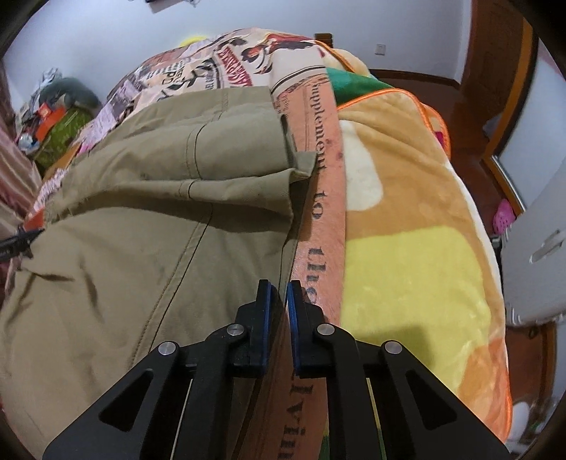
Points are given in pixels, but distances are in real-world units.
Q: need distance the point at (413, 204) to the point at (192, 113)
Use a full sentence.
A: Taking depth into account, the point at (413, 204) and the point at (192, 113) are 279 millimeters apart.
Q: Less than 50 millimeters from the camera: is that where the pant legs @ (226, 151) is? Return a boolean.
A: false
Q: Find the depth of the point at (259, 408). Use a full sentence.
A: Measured from the camera, the point at (259, 408) is 82 millimeters away.
